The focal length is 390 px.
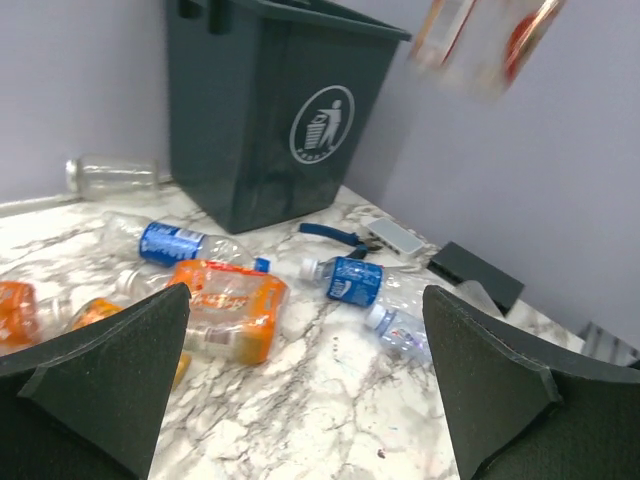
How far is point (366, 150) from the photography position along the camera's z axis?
89.5cm

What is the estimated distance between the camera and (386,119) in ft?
2.74

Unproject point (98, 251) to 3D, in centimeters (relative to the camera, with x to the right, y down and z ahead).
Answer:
(-31.0, 0.9, 53.7)

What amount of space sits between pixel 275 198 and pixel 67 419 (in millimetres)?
583

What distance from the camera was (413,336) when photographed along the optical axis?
1.723ft

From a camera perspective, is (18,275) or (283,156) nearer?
(18,275)

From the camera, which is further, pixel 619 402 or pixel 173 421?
pixel 173 421

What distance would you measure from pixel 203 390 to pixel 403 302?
12.60 inches

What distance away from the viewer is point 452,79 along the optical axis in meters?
0.70

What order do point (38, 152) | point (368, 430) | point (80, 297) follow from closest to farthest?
point (368, 430)
point (80, 297)
point (38, 152)

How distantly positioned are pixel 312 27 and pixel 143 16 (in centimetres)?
28.0

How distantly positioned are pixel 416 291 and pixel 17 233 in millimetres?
584

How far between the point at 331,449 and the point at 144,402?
0.34 metres

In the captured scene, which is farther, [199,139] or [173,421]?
[199,139]

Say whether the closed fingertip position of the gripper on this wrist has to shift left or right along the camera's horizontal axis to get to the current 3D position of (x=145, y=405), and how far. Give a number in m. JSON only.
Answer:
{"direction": "left", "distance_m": 0.045}

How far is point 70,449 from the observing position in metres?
0.08

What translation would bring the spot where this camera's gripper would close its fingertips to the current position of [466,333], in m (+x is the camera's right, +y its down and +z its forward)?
(0.045, 0.005, -0.046)

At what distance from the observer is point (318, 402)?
440 millimetres

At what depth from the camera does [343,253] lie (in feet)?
2.26

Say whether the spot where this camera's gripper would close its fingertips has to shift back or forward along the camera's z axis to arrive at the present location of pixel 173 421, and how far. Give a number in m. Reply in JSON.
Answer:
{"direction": "forward", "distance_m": 0.232}

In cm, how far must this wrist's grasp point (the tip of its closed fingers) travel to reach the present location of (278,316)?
30.6

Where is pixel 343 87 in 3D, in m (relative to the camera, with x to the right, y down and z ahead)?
(0.030, -0.235, 0.584)

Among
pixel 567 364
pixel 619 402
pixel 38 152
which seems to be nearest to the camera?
pixel 619 402

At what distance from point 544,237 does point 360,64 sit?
1.460ft

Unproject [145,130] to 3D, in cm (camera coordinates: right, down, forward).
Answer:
(-30.5, -19.6, 66.7)

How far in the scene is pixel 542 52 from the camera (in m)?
0.62

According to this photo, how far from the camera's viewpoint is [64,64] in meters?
0.53
